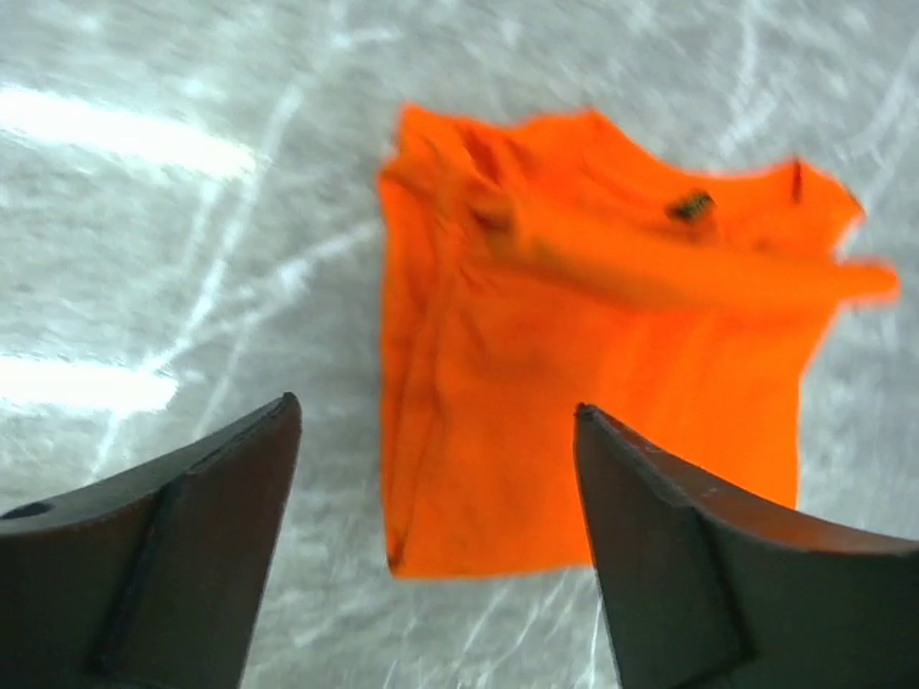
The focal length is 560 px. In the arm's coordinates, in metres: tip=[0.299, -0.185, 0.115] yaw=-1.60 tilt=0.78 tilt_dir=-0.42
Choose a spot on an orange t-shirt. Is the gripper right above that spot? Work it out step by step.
Orange t-shirt: pixel (603, 359)
Spot straight below the gripper: (360, 348)
Error right in the image ≈ 0.110 m
Error up in the image ≈ -0.007 m
Image right, in the arm's axes = (cos(yaw), sin(yaw)) = (cos(-1.60), sin(-1.60)) = (-0.029, -1.000)
Image up, in the arm's axes = (-sin(yaw), cos(yaw)) = (1.000, -0.029)
Move = error right × image right + error up × image up = 0.110 × (-0.029, -1.000) + (-0.007) × (1.000, -0.029) = (-0.010, -0.110) m
Target = tip + move = (0.299, -0.185) + (-0.010, -0.110) = (0.289, -0.295) m
Distance to move = √((-0.010)² + (-0.110)²) = 0.110 m
Lined up (within 0.02 m)? 0.110 ≥ 0.02, so no
